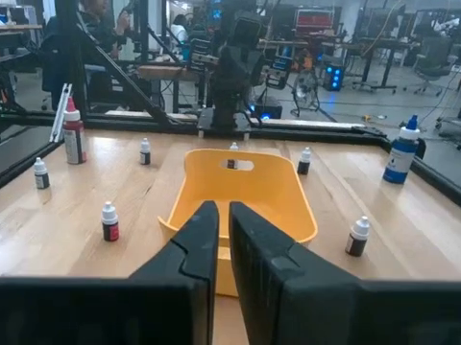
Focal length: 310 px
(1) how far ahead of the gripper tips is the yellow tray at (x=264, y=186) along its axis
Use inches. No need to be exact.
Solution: The approach-axis offset between the TCP and the yellow tray at (x=264, y=186) is 12 in.
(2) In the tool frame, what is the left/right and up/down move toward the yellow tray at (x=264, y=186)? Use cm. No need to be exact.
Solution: In gripper coordinates, pointing the fingers straight at the yellow tray at (x=264, y=186) calls for a shift of 9 cm to the right and 12 cm down.
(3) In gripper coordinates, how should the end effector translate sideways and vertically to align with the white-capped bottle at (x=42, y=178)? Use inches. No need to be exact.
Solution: To line the gripper up with the white-capped bottle at (x=42, y=178) in its own frame, it should move 10 in to the left and 5 in down.
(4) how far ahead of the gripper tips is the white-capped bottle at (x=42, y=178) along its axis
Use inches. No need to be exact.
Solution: The white-capped bottle at (x=42, y=178) lies ahead of the gripper tips, along the gripper axis, by 14 in.
